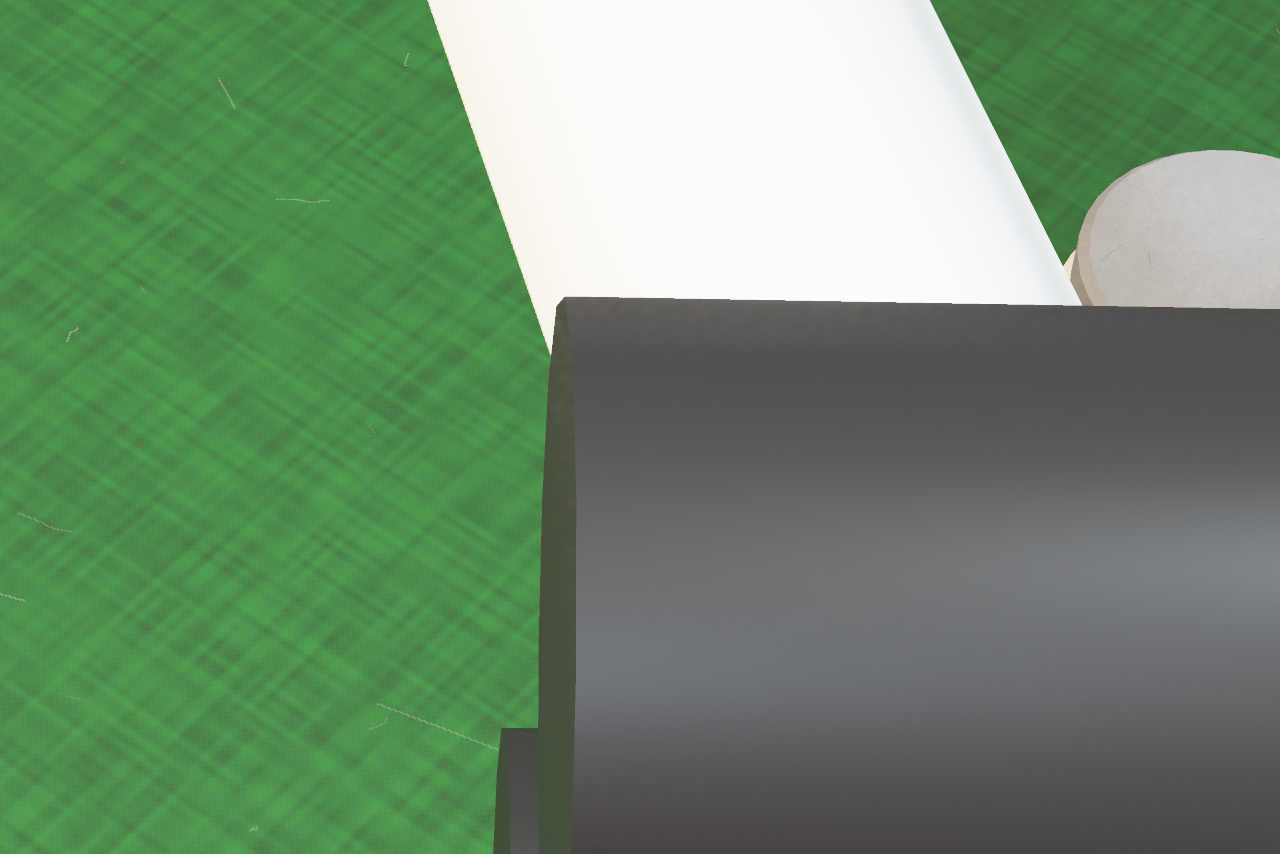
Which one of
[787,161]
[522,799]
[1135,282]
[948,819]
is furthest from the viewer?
[1135,282]

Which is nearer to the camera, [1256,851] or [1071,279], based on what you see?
[1256,851]

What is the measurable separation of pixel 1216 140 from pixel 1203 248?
22.1 cm

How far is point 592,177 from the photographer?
483 mm

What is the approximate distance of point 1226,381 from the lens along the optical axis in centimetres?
42.6

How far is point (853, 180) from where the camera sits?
46.4 cm

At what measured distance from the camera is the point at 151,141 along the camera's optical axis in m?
0.928

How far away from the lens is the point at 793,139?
46.9 cm

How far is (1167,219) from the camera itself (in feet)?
2.435

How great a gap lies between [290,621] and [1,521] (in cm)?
7.0

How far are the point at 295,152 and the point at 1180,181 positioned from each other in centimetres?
26.2

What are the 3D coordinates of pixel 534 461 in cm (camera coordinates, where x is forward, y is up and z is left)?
(86.9, -0.8, 2.4)

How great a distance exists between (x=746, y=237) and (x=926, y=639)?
0.071 metres

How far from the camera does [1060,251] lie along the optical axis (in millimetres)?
924

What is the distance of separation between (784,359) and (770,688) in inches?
1.57

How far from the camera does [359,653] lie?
83.1 centimetres

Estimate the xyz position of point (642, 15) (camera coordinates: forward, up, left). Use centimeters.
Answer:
(49.2, 5.3, 0.0)

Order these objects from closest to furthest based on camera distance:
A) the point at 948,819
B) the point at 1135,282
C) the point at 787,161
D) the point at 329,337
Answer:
1. the point at 948,819
2. the point at 787,161
3. the point at 1135,282
4. the point at 329,337

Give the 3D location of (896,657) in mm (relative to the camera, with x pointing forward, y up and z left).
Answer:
(407, -25, -27)

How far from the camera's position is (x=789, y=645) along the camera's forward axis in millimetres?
407

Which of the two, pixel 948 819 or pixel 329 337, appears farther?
pixel 329 337

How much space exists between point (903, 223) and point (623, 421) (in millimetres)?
59
